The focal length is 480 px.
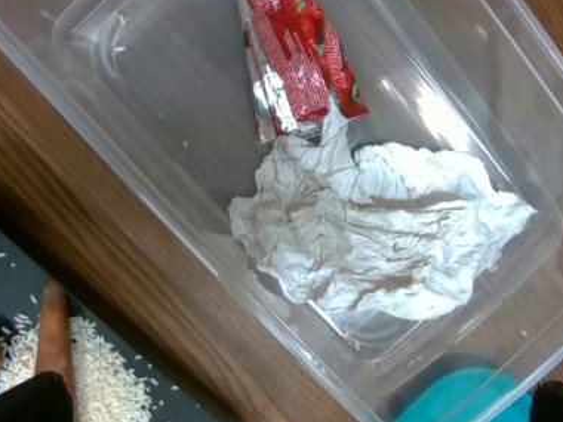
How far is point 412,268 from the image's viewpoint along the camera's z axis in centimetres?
29.2

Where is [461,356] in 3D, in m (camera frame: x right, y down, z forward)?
(0.128, 0.103, 0.333)

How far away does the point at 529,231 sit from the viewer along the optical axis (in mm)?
329

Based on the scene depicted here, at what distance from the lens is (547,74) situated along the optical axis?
229 mm

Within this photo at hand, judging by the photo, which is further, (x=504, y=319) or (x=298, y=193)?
(x=504, y=319)

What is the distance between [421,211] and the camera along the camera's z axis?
0.298 meters

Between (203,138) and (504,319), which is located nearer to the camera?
(203,138)

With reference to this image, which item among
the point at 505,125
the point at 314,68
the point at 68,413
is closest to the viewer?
the point at 68,413

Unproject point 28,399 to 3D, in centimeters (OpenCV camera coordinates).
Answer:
(-4.3, 3.2, 8.3)

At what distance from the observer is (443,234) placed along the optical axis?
297 millimetres

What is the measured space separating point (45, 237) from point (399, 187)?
227 mm

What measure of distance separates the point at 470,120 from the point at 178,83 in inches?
7.59

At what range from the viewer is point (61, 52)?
0.967 ft

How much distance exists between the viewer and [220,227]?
1.030 ft

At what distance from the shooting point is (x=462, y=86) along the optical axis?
31.9 centimetres

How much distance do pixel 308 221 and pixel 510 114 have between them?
0.158 m

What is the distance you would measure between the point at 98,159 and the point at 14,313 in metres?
0.112

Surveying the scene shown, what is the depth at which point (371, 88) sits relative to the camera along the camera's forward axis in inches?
12.45

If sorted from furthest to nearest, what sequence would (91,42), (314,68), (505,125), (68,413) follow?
(505,125), (91,42), (314,68), (68,413)

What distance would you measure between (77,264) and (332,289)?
0.539ft

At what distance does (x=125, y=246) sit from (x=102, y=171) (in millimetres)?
50

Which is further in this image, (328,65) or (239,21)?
(239,21)

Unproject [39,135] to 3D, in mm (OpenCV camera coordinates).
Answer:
(-149, -46, 305)
